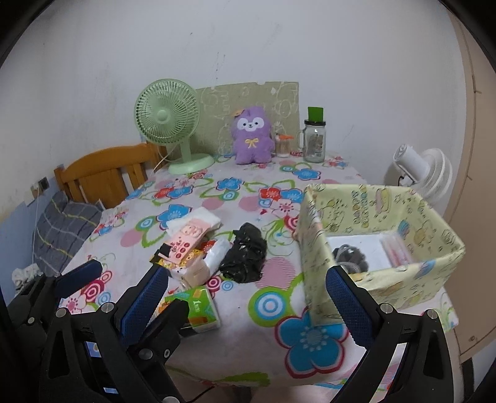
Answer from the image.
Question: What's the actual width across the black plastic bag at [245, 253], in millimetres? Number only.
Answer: 49

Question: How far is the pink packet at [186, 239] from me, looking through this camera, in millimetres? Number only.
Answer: 275

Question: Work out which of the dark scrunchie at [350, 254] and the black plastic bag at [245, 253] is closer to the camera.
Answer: dark scrunchie

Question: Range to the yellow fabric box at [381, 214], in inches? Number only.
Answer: 9.7

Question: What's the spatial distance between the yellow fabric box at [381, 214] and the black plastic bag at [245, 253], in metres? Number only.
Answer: 0.219

